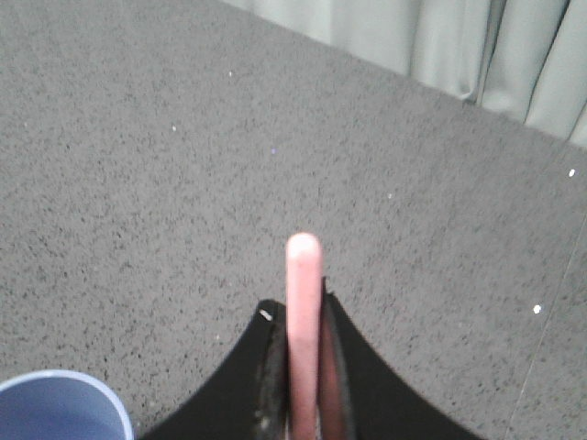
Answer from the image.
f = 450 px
I want to know how far point (357, 84) is from the camera. I need it in centimetres. Just the number. -> 55
how far away is point (512, 380) from the camera in this shot
I need it in centimetres. Just the number. -> 31
Taking point (178, 270) as the reference, how far behind it is point (415, 128) in depth? I need it in centimetres. Just the number. -> 15
Could you tell me how far apart point (178, 270) and point (415, 128) really are? I need it in centimetres. Just the number. -> 30
What's the depth of point (287, 345) in this frame? I need it in centimetres. Just the number. -> 9
Which is farther from the spot the photo was taken from, point (213, 110) or point (32, 289)? -> point (213, 110)
I need the actual distance from point (32, 289) to point (287, 345), not the on-screen one. I need it in centimetres. Just the number. -> 31
